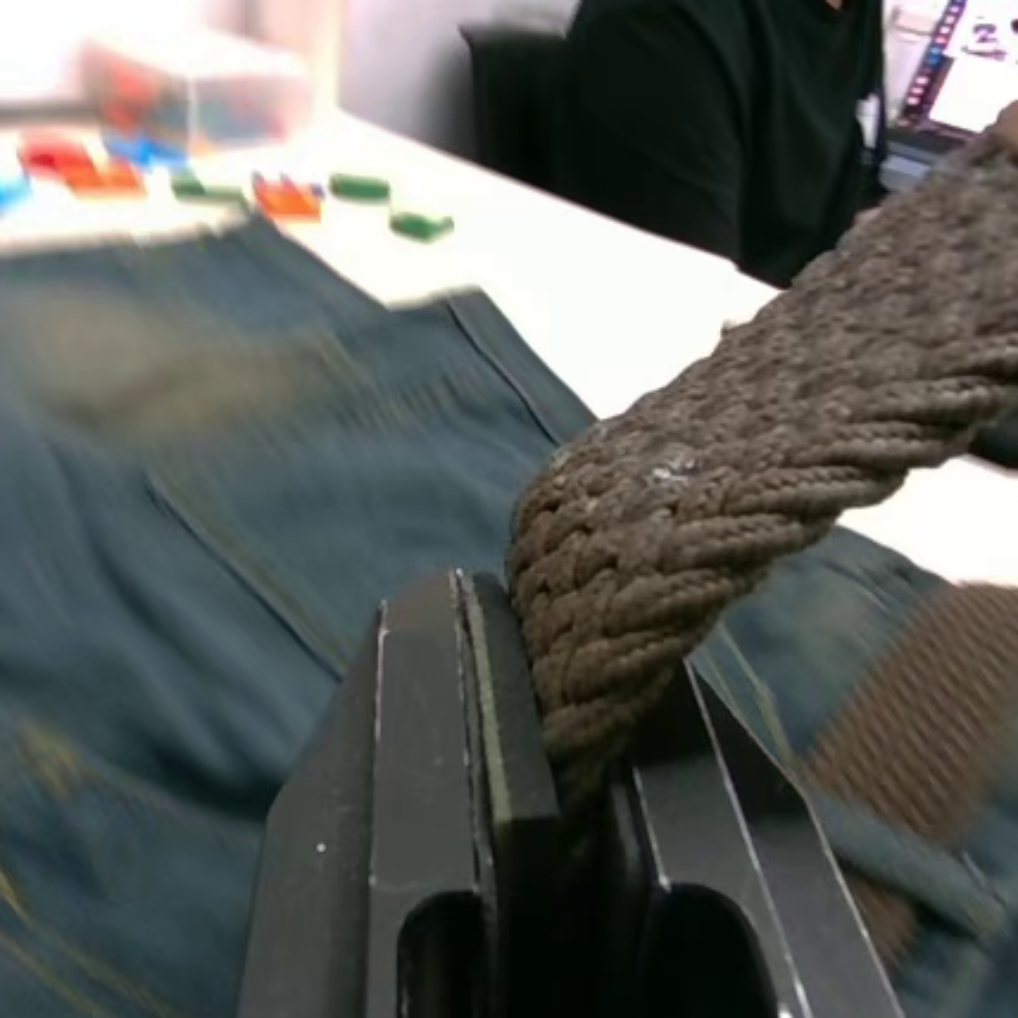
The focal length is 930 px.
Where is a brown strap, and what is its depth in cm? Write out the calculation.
Position in the image: (914, 748)
Edges: (890, 651), (1004, 729)
Size in the image = sqrt((1004 - 890)^2 + (729 - 651)^2) = 138 px
Physical size: about 3.2 cm
Depth = focal length * physical size / size in the image = 930 * 3.2 / 138 = 21.6 cm
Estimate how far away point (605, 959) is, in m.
0.062
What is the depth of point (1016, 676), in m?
0.211
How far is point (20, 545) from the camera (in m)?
0.245
